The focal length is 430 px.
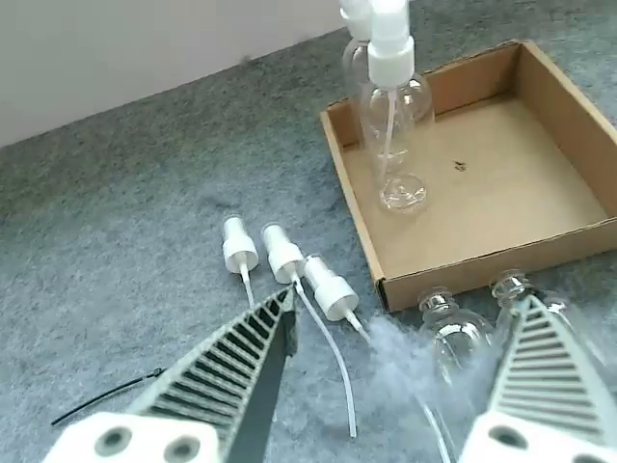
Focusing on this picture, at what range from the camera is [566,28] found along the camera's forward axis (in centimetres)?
35.7

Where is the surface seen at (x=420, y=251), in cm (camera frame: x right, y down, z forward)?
(7.1, 1.3, 27.5)

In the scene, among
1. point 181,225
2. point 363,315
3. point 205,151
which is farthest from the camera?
point 205,151

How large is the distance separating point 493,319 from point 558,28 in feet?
0.88

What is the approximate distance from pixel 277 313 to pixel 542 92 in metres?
0.26

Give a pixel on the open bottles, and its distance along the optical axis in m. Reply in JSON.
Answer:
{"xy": [448, 338], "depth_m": 0.221}

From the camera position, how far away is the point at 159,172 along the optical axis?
1.277 feet

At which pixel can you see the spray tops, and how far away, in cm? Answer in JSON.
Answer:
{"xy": [282, 262], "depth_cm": 27.5}

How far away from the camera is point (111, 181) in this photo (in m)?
0.40

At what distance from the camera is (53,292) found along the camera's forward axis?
34.0 cm

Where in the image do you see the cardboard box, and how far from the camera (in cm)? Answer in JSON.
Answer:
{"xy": [481, 274], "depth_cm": 23.7}

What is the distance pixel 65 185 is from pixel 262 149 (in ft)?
0.65

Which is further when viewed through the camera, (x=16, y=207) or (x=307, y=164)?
(x=16, y=207)

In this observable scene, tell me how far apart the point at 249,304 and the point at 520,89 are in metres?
0.25

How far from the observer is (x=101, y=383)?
0.28 m

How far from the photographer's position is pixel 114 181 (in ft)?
1.31

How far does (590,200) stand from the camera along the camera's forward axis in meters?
0.26

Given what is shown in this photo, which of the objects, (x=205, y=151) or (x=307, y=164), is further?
(x=205, y=151)

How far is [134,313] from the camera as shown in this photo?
0.31m

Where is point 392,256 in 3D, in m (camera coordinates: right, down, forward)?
(0.055, 0.016, 0.279)
